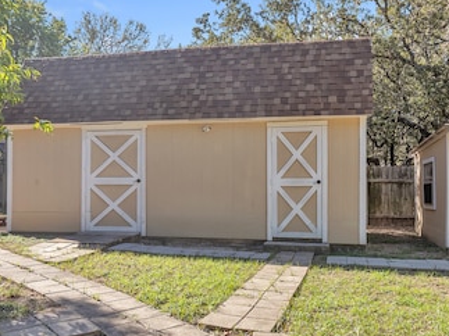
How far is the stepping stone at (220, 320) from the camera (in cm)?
345.5
